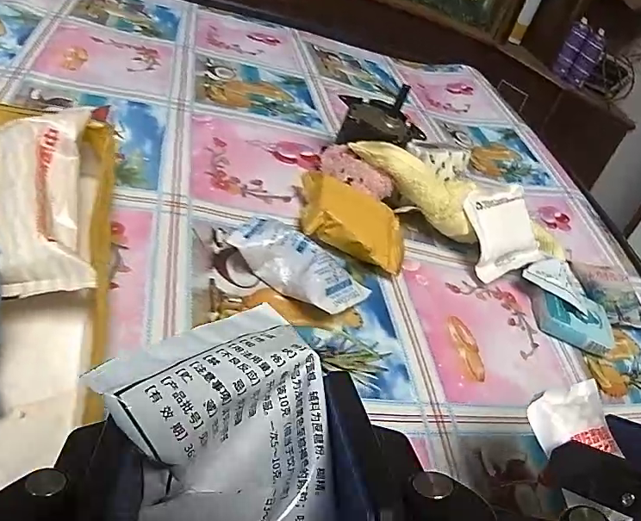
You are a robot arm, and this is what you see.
Tell me how far into the scene the spot at (308,383) sits, measured from the camera. [cm] No need to be exact.

About 11cm.

How far does the camera sit from the spot at (395,27)? [cm] No need to be exact.

That's 139cm.

the spot at (13,195) or the spot at (103,49) nearer to camera

Closer: the spot at (13,195)

The spot at (454,442) is how far from the camera? [cm] No need to be exact.

The depth is 27cm.

How far is the spot at (3,127) from where the picture was taken? [cm] No need to be exact.

About 23cm from the camera.

distance from camera to the spot at (313,393)? [cm] No need to be exact.

About 11cm from the camera.

How far off is the spot at (395,27) from the spot at (313,393)? [cm] No need to be exact.

About 147cm.

